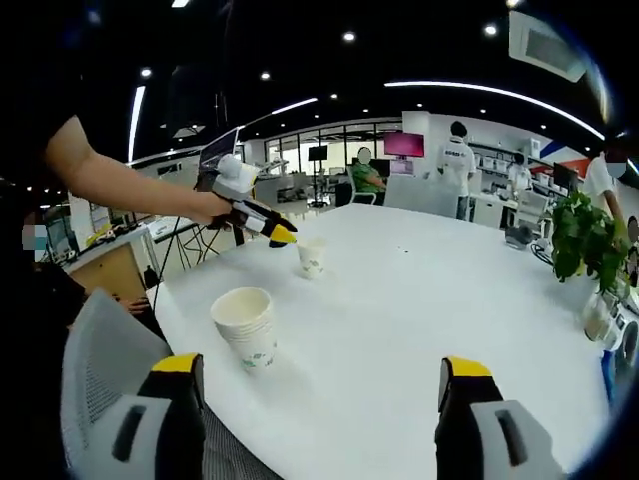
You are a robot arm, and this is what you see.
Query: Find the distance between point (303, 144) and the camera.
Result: about 510.6 centimeters
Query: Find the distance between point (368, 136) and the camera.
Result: about 471.1 centimeters
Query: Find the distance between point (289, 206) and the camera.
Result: about 472.2 centimeters
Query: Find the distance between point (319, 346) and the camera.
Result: about 29.7 centimeters
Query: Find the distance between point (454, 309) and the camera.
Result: about 33.8 centimeters
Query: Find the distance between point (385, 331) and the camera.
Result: about 31.5 centimeters
